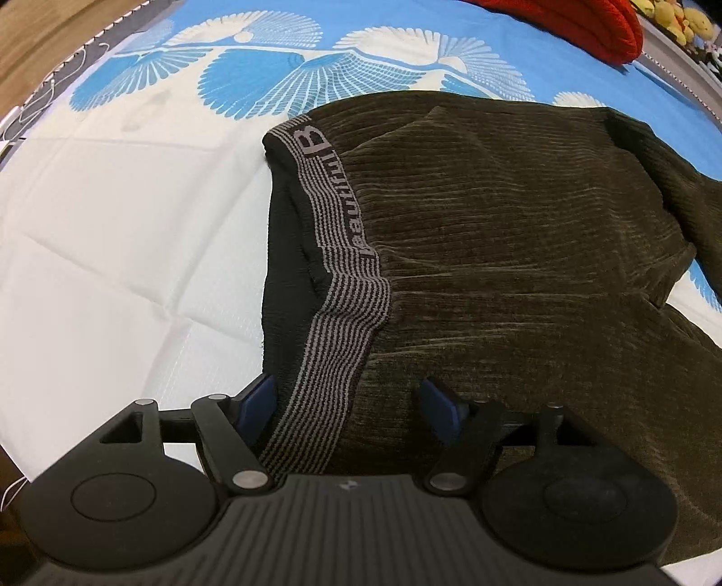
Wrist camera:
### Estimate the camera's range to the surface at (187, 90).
269 millimetres, roughly.

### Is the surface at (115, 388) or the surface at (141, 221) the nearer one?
Closer: the surface at (115, 388)

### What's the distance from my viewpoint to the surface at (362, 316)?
The surface at (362, 316) sits about 174 millimetres away.

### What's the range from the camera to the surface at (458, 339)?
173 millimetres.

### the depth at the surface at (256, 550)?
It's 40 millimetres away.

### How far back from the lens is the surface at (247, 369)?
Maybe 176 millimetres.

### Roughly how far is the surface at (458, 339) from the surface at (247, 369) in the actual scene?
My estimate is 117 millimetres.

